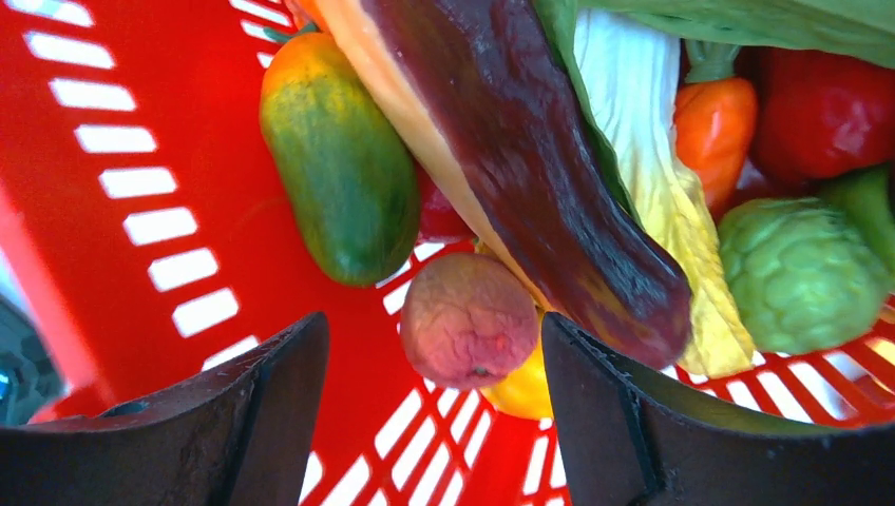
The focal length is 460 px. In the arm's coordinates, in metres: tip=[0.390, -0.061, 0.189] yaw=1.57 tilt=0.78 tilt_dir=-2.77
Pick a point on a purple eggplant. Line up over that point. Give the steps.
Purple eggplant: at (528, 158)
Going straight down, the gripper lands at: (478, 286)
Error right in the image: about 0.027 m
Error up in the image: about 0.051 m
Image right, in the arm's axes = (cos(yaw), sin(yaw)) = (cos(1.57), sin(1.57)) = (0.001, 1.000)
Image up, in the arm's axes = (-sin(yaw), cos(yaw)) = (-1.000, 0.001)
Move = error right * image right + error up * image up = 0.027 * (0.001, 1.000) + 0.051 * (-1.000, 0.001) = (-0.051, 0.027) m
New position = tip + move = (0.390, -0.061) + (-0.051, 0.027) = (0.339, -0.034) m
Length of the move = sqrt((-0.051)^2 + 0.027^2) = 0.058 m
Lined up before the move (within 0.02 m)? 0.058 >= 0.02, so no
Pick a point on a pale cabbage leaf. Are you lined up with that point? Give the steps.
Pale cabbage leaf: at (644, 190)
Going straight down, the gripper lands at: (478, 286)
Error right in the image: about 0.065 m
Error up in the image: about 0.041 m
Image right, in the arm's axes = (cos(yaw), sin(yaw)) = (cos(1.57), sin(1.57)) = (0.001, 1.000)
Image up, in the arm's axes = (-sin(yaw), cos(yaw)) = (-1.000, 0.001)
Move = error right * image right + error up * image up = 0.065 * (0.001, 1.000) + 0.041 * (-1.000, 0.001) = (-0.041, 0.065) m
New position = tip + move = (0.390, -0.061) + (-0.041, 0.065) = (0.349, 0.004) m
Length of the move = sqrt((-0.041)^2 + 0.065^2) = 0.077 m
Lined up (within 0.02 m)? 0.077 >= 0.02, so no
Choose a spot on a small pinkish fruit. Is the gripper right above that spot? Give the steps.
Small pinkish fruit: at (469, 319)
Going straight down, the gripper lands at: (478, 286)
Error right in the image: about -0.001 m
Error up in the image: about -0.013 m
Image right, in the arm's axes = (cos(yaw), sin(yaw)) = (cos(1.57), sin(1.57)) = (0.001, 1.000)
Image up, in the arm's axes = (-sin(yaw), cos(yaw)) = (-1.000, 0.001)
Move = error right * image right + error up * image up = -0.001 * (0.001, 1.000) + (-0.013) * (-1.000, 0.001) = (0.013, -0.001) m
New position = tip + move = (0.390, -0.061) + (0.013, -0.001) = (0.403, -0.062) m
Length of the move = sqrt(0.013^2 + (-0.001)^2) = 0.013 m
Lined up (within 0.02 m)? 0.013 < 0.02, so yes
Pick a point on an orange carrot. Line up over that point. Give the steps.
Orange carrot: at (716, 121)
Going straight down, the gripper lands at: (478, 286)
Error right in the image: about 0.100 m
Error up in the image: about 0.075 m
Image right, in the arm's axes = (cos(yaw), sin(yaw)) = (cos(1.57), sin(1.57)) = (0.001, 1.000)
Image up, in the arm's axes = (-sin(yaw), cos(yaw)) = (-1.000, 0.001)
Move = error right * image right + error up * image up = 0.100 * (0.001, 1.000) + 0.075 * (-1.000, 0.001) = (-0.075, 0.100) m
New position = tip + move = (0.390, -0.061) + (-0.075, 0.100) = (0.315, 0.039) m
Length of the move = sqrt((-0.075)^2 + 0.100^2) = 0.125 m
Lined up before the move (within 0.02 m)? 0.125 >= 0.02, so no
